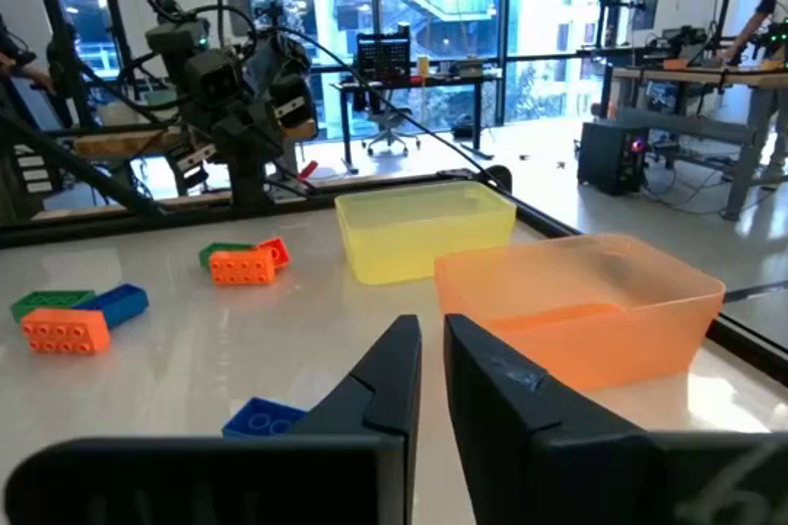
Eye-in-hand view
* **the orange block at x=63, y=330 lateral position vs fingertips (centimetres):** 28.9 left
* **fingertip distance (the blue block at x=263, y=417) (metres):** 0.232
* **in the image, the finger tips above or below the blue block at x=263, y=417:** above
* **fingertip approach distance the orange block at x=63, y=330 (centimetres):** 25.1
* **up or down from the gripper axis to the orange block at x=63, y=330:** down
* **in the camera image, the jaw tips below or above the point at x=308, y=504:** above
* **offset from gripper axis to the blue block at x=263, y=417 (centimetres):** 9.6 left and 14.7 down
